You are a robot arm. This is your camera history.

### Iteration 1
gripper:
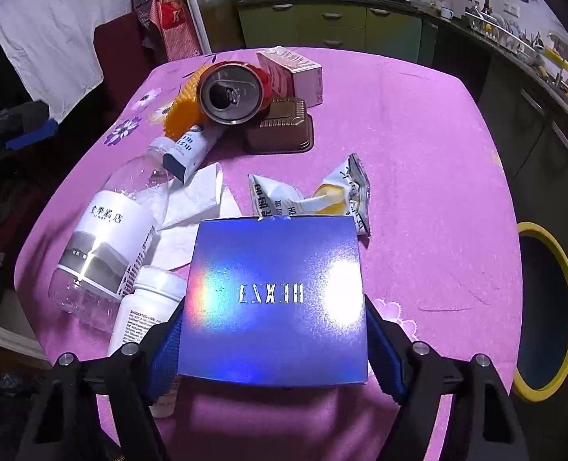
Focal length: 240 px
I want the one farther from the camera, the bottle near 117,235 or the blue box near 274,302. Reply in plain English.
Of the two, the bottle near 117,235 and the blue box near 274,302, the farther is the bottle.
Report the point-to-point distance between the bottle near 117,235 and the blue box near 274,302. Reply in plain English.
The estimated distance from the blue box near 274,302 to the bottle near 117,235 is 11.8 centimeters.

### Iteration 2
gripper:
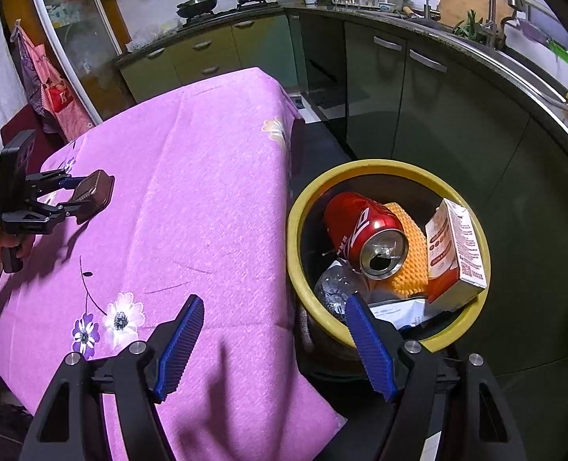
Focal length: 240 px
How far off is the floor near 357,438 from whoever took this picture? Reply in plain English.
The estimated depth of the floor near 357,438 from the camera is 55.4 centimeters.
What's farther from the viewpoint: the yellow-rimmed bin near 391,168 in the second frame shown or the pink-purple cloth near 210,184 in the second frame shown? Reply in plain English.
For the yellow-rimmed bin near 391,168 in the second frame shown versus the pink-purple cloth near 210,184 in the second frame shown, the deeper object is the yellow-rimmed bin.
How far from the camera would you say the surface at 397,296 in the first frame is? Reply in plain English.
The estimated depth of the surface at 397,296 in the first frame from the camera is 14.0 centimeters.

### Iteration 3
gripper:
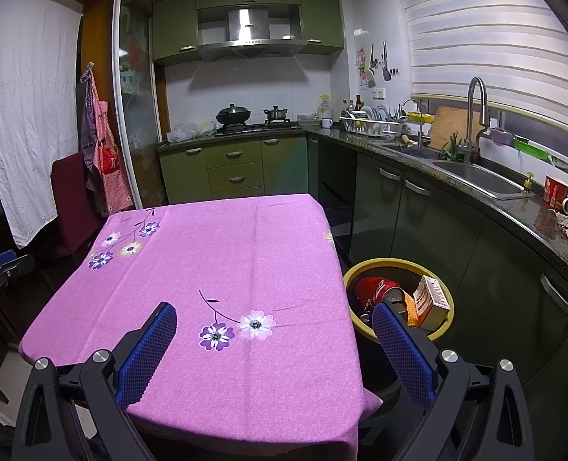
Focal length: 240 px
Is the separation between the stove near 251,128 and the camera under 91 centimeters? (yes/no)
No
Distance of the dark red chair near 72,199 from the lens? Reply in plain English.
Seen from the camera, the dark red chair near 72,199 lies at a depth of 100.7 centimeters.
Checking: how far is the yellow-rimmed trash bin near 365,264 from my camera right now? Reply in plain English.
The estimated depth of the yellow-rimmed trash bin near 365,264 from the camera is 49.2 centimeters.
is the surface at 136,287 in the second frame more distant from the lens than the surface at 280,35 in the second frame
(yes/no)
No
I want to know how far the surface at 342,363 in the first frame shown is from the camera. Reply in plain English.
The depth of the surface at 342,363 in the first frame shown is 7.9 centimeters.
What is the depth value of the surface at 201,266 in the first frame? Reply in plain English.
Along the camera's viewing axis, the surface at 201,266 in the first frame is 10.4 centimeters out.
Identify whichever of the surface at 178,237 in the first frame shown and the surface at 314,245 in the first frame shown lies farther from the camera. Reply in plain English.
Seen from the camera, of the surface at 178,237 in the first frame shown and the surface at 314,245 in the first frame shown the further one is the surface at 178,237 in the first frame shown.
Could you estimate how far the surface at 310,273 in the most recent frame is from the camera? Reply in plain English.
The camera is separated from the surface at 310,273 in the most recent frame by 40.9 centimeters.
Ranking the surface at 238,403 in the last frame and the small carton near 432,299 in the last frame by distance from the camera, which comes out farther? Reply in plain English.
Seen from the camera, of the surface at 238,403 in the last frame and the small carton near 432,299 in the last frame the further one is the small carton near 432,299 in the last frame.
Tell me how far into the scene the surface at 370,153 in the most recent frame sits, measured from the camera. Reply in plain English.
The surface at 370,153 in the most recent frame appears at a camera distance of 106.8 centimeters.
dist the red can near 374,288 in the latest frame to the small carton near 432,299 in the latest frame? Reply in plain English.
The 3D distance between the red can near 374,288 in the latest frame and the small carton near 432,299 in the latest frame comes to 11.7 centimeters.
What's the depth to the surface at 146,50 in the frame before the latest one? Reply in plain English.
The distance between the lens and the surface at 146,50 in the frame before the latest one is 114.3 centimeters.
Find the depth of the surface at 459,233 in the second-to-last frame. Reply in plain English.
The depth of the surface at 459,233 in the second-to-last frame is 19.6 centimeters.
